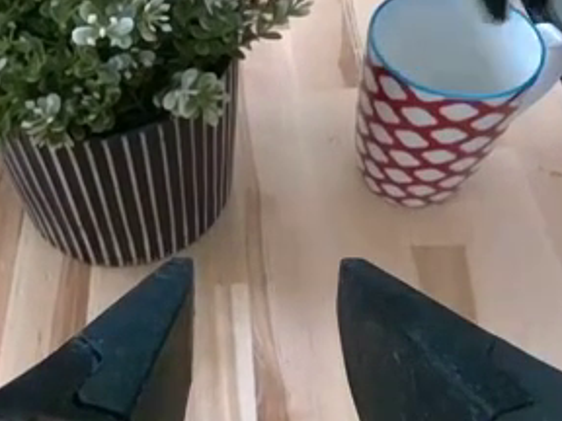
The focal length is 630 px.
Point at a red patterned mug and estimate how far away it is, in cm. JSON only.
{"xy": [443, 98], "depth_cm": 28.7}
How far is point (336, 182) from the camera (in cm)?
39.1
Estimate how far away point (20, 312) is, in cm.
34.4
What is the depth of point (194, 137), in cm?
29.1
